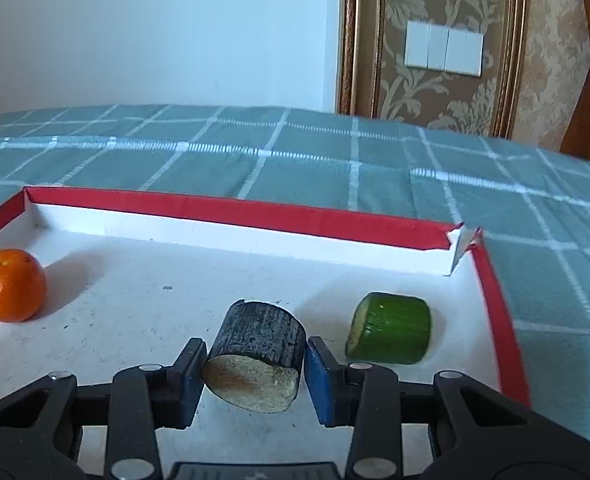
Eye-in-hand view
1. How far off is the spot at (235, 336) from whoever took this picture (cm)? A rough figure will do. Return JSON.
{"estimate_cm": 13}
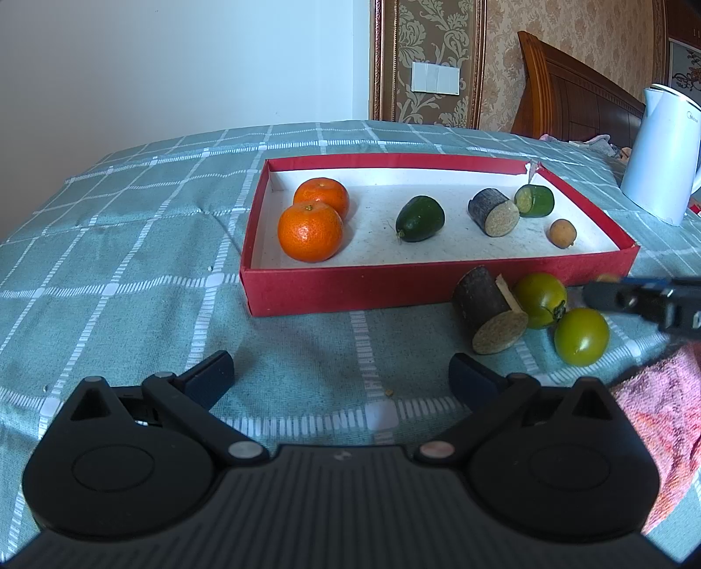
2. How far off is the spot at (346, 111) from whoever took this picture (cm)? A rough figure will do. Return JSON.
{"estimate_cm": 84}
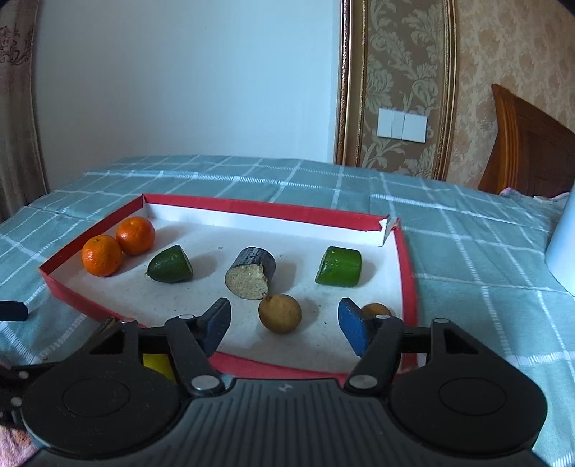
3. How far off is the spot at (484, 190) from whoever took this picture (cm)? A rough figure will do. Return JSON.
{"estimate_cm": 83}
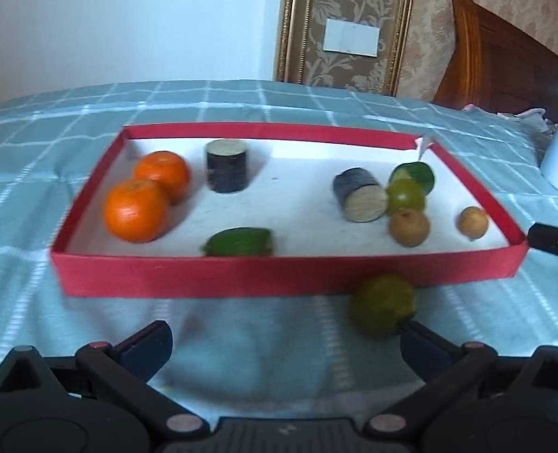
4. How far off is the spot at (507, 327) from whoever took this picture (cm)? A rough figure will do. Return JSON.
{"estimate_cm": 18}
